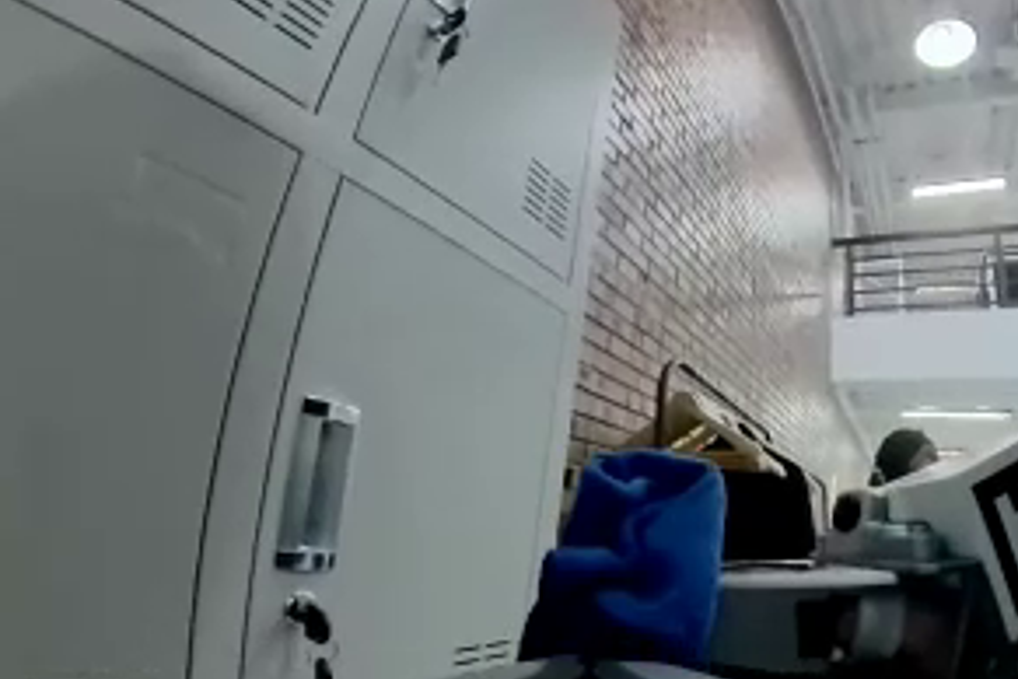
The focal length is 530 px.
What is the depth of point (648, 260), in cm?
161.9
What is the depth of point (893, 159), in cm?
427.7
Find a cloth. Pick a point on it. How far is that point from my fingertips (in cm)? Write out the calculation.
Where the fingertips would meet: at (620, 653), depth ~ 11.0 cm
Cloth: at (638, 547), depth ~ 15.3 cm
Forward = object depth - fingertip depth = 15.3 - 11.0 = 4.3 cm
Right of the fingertips ~ 0.8 cm
Down from the fingertips ~ -1.3 cm
Total distance = sqrt(forward**2 + right**2 + down**2) = sqrt(4.3**2 + 0.8**2 + (-1.3)**2) = 4.6 cm
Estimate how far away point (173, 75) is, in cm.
21.8
